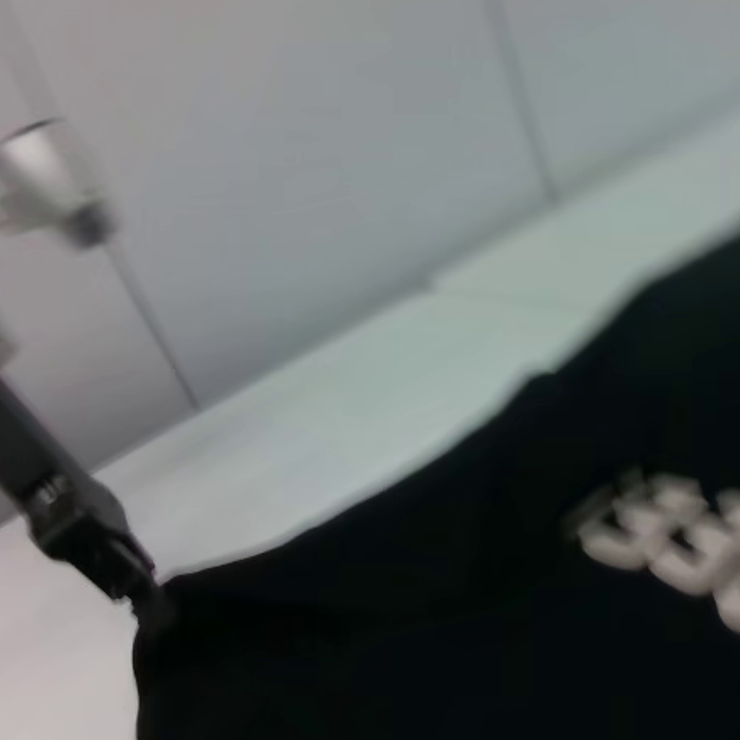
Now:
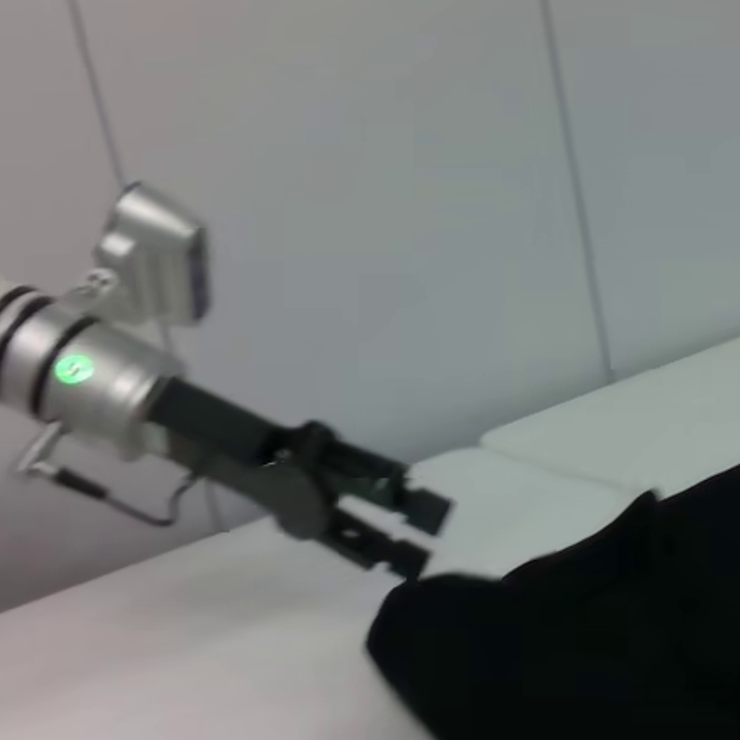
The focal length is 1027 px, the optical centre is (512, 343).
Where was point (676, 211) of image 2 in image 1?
[582, 8]
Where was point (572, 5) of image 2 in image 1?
out of view
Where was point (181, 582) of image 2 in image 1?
[170, 460]
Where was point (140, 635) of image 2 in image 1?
[141, 514]
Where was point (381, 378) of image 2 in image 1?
[321, 233]
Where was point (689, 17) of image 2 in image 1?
out of view
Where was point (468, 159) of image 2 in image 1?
out of view
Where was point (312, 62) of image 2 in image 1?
out of view
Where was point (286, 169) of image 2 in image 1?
[176, 39]
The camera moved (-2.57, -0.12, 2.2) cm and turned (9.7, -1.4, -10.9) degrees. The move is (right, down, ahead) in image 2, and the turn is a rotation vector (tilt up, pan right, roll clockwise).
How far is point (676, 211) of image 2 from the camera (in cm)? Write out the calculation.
In image 1: (582, 8)
Lens distortion: small
With the camera's turn undone = (582, 8) rotated by (-9.7, 1.4, 10.9) degrees = (648, 211)
Shift in x = 648 - 676 = -28 px
Pixels from centre = 648 - 512 = 136 px
Depth = (focal length · move right - pixels from centre · move ahead) / shift = (1027 · (-2.57) - 136 · 2.2) / (-28) = (-2639.39 - 299.2) / (-28) = -2938.59 / (-28) = 104.9 cm
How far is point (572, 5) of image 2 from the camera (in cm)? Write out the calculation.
In image 1: out of view, so can't triangulate
Depth by eye ≈ 97.2 cm
